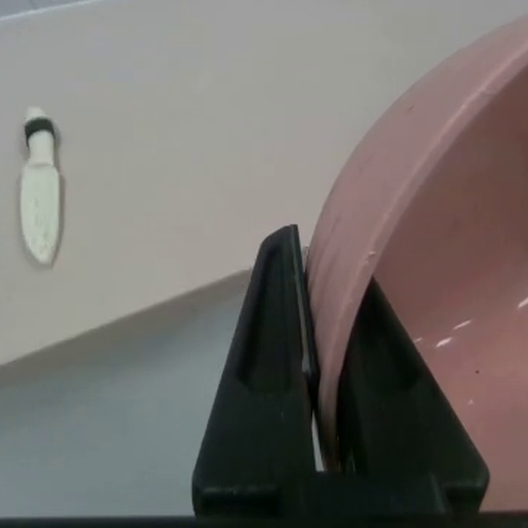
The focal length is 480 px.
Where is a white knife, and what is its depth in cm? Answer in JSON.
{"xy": [41, 182], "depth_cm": 36.2}
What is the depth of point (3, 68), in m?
0.560
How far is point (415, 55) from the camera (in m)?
0.556
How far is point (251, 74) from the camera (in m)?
0.525
